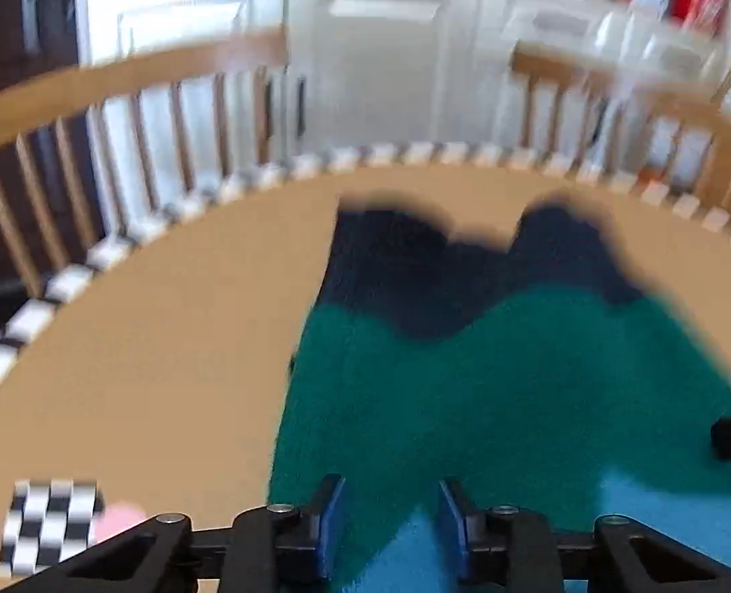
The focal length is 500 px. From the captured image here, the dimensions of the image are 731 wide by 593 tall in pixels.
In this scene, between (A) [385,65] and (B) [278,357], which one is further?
(A) [385,65]

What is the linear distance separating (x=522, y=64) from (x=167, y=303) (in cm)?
65.9

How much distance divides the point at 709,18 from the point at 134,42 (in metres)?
1.529

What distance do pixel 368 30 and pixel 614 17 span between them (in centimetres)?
65.1

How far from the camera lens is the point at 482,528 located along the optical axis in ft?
0.314

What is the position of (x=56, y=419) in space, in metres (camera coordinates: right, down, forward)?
(-0.181, 0.064, 0.249)

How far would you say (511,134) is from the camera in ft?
3.952

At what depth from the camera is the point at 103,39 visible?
855mm

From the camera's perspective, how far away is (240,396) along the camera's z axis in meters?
0.272

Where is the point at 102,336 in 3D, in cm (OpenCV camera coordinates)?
(-17.7, 2.2, 31.0)

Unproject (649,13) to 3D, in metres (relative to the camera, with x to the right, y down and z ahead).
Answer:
(0.760, -0.826, 1.088)

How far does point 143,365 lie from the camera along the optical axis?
0.289 m

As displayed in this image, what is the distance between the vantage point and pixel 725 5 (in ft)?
3.485

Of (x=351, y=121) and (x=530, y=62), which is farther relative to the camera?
(x=351, y=121)

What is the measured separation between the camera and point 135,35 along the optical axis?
0.872 metres

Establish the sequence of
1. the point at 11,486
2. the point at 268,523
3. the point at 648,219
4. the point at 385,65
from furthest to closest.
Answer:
the point at 385,65, the point at 648,219, the point at 11,486, the point at 268,523

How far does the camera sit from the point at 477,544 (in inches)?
3.57

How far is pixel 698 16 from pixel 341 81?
1.085m

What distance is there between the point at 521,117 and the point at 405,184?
0.816 m

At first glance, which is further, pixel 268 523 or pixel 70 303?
pixel 70 303

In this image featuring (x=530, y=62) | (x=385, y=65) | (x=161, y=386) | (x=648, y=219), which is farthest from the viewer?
(x=385, y=65)

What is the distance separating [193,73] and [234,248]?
323 millimetres

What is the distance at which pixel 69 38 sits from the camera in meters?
1.184
